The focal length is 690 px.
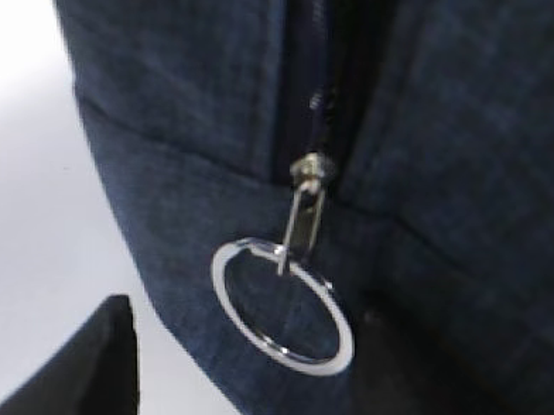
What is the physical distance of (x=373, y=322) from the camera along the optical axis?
108 millimetres

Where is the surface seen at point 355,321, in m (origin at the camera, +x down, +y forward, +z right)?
(0.020, 0.120, 0.013)

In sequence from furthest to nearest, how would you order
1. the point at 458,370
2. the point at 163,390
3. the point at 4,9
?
the point at 4,9
the point at 163,390
the point at 458,370

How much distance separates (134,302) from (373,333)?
10.8cm

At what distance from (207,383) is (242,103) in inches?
3.86

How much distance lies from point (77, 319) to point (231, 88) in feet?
0.37

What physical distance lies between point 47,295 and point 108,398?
112mm

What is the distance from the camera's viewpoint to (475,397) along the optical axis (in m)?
0.09

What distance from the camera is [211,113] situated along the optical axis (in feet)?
0.36

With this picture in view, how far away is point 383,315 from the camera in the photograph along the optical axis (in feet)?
0.36

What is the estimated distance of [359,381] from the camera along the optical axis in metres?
0.12

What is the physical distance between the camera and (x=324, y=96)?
0.10 m

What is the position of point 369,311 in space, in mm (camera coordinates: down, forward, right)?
(17, 112, 15)

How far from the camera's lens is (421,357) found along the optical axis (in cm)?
9.6

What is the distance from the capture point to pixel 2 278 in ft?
0.67

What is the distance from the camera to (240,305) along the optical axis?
0.14 m

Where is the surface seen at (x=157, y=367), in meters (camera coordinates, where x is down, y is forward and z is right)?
(0.043, 0.184, -0.032)

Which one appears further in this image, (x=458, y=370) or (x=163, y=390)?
(x=163, y=390)

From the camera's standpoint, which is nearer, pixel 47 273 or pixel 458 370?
pixel 458 370

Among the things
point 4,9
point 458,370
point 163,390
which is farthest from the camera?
point 4,9

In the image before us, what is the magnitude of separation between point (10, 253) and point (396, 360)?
0.489 feet

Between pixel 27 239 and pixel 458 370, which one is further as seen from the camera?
pixel 27 239
